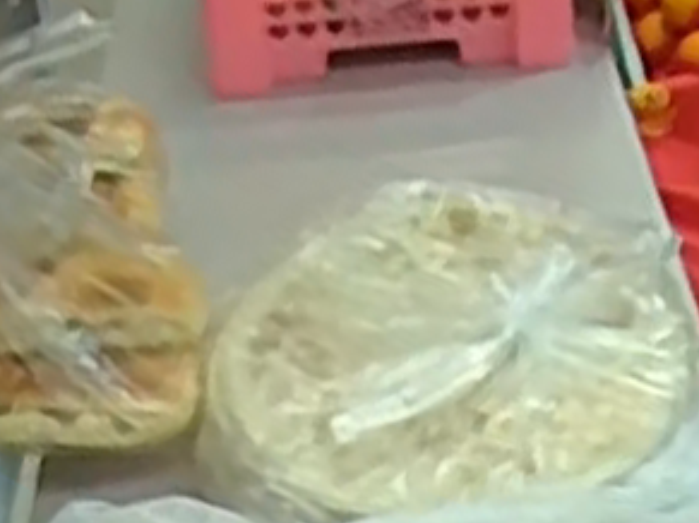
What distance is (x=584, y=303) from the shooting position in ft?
2.314

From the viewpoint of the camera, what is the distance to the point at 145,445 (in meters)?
0.707

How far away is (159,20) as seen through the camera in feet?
3.861

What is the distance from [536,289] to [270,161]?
0.278 meters

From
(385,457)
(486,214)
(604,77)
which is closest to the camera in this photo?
(385,457)

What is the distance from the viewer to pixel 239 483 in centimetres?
67.8

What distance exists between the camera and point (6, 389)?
701 millimetres

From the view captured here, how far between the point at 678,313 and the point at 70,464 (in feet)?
0.844

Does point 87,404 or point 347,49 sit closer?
point 87,404

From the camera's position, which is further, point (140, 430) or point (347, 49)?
point (347, 49)

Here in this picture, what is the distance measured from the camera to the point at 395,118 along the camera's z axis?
3.132ft

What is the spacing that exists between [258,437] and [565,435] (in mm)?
116

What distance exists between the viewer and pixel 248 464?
67.2cm

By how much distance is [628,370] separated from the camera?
26.80 inches

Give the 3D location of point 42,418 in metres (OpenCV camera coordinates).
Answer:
(-0.121, 0.062, 0.699)

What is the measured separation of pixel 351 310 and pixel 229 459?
0.268 feet

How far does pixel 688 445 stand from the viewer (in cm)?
66.7

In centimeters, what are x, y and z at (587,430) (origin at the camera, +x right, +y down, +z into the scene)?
(8.9, 6.3, 66.2)

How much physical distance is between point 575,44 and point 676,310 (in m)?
0.273

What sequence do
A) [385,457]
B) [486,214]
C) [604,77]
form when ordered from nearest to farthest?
[385,457]
[486,214]
[604,77]

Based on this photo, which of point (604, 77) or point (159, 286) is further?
point (604, 77)

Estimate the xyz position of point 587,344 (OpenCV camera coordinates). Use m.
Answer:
(0.093, 0.032, 0.690)

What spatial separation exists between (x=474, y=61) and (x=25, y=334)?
35.8cm
